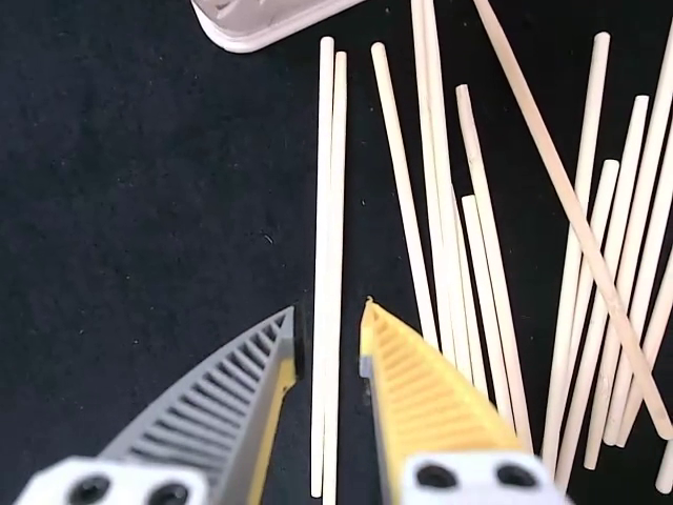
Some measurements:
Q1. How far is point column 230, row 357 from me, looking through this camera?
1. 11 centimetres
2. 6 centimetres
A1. 1.

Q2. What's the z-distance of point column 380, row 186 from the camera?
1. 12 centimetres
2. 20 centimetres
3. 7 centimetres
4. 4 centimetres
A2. 2.

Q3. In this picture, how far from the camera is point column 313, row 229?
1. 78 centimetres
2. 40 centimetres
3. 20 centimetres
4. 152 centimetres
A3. 3.

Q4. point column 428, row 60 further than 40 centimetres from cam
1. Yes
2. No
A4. 2.

